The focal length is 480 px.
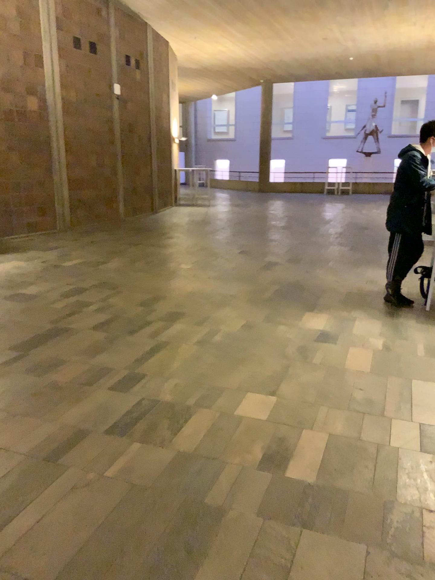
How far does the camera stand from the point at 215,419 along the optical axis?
2775mm

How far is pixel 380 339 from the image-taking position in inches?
156

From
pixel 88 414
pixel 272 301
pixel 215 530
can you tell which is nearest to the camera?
pixel 215 530

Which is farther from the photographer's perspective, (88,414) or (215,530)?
(88,414)

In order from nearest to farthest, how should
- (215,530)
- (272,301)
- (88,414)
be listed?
(215,530), (88,414), (272,301)

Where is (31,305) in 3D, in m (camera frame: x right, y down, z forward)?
(-1.78, 0.21, 4.66)

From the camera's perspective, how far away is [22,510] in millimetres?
2051

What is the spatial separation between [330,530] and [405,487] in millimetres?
480

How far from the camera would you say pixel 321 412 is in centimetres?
284

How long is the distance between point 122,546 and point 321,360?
82.8 inches

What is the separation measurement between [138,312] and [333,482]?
2.73 metres

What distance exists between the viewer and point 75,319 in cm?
435

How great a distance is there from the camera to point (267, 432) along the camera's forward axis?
8.63 feet

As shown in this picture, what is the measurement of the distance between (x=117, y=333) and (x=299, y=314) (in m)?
1.66

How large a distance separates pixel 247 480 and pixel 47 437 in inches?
43.2

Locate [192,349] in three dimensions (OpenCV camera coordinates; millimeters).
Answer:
(-188, 512, 3781)

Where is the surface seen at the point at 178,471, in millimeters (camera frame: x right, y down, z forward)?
(-179, 896, 2303)

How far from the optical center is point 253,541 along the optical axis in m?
1.88

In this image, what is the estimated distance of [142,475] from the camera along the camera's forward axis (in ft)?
7.44

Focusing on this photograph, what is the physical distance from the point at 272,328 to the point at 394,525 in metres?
2.31

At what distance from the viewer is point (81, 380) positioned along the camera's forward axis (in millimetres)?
3236

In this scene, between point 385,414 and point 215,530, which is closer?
point 215,530
